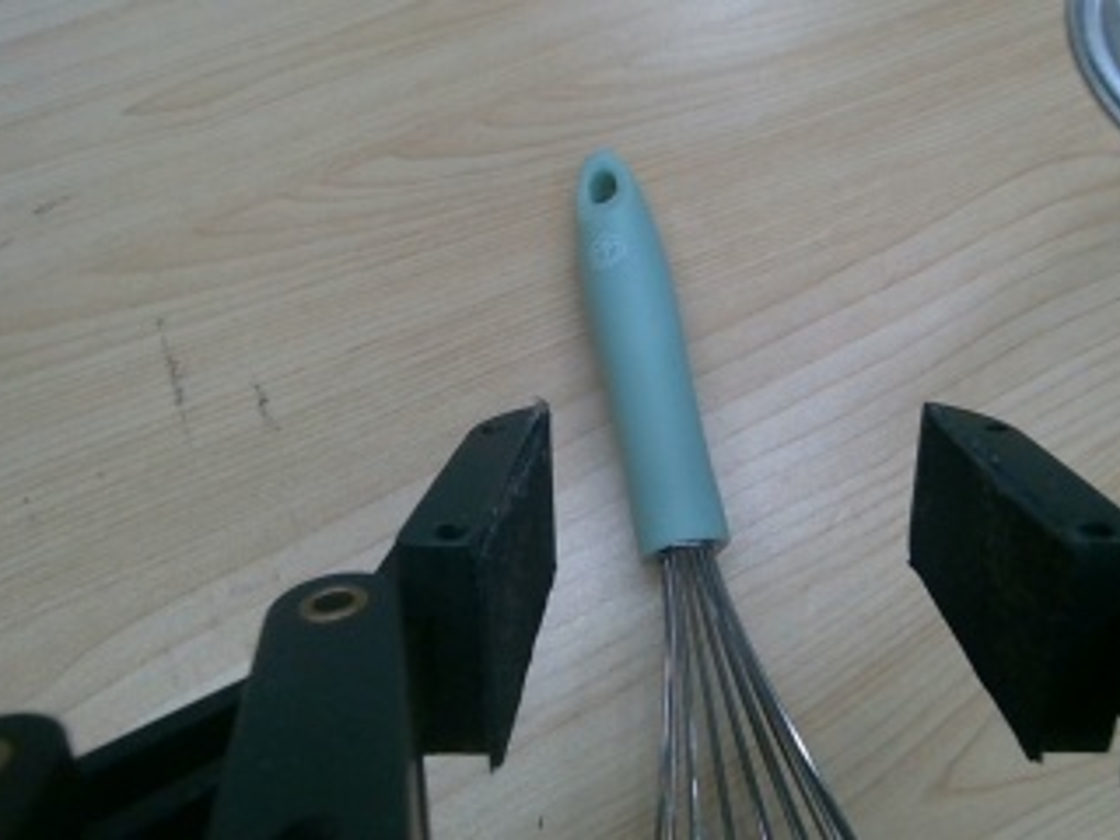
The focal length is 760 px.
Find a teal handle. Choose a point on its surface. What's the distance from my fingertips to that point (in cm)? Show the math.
Where the fingertips would meet: pixel (719, 470), depth ≈ 11.4 cm
Teal handle: pixel (621, 253), depth ≈ 19.9 cm
Ahead = object depth - fingertip depth = 19.9 - 11.4 = 8.5 cm
Right of the fingertips ≈ -1.8 cm
Down from the fingertips ≈ -5.1 cm
Distance = sqrt(ahead^2 + right^2 + down^2) = sqrt(8.5^2 + (-1.8)^2 + (-5.1)^2) = 10.1 cm
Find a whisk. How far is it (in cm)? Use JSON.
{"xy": [743, 789], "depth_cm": 17.5}
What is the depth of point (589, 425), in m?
0.21
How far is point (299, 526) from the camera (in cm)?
19.7
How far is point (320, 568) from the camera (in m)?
0.19
